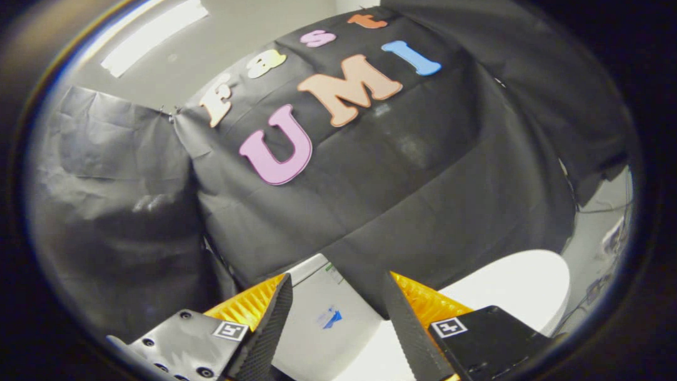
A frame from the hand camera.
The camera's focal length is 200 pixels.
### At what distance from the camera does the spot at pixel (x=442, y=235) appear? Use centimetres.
Roughly 59 centimetres from the viewpoint.

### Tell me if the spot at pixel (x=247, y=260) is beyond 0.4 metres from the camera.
Yes

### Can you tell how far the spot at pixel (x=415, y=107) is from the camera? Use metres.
0.64 metres or so.

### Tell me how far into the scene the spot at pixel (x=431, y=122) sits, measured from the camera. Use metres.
Close to 0.63 metres.

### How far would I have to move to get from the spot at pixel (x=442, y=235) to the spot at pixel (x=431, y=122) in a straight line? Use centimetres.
approx 44 centimetres

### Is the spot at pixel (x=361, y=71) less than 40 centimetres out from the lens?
No

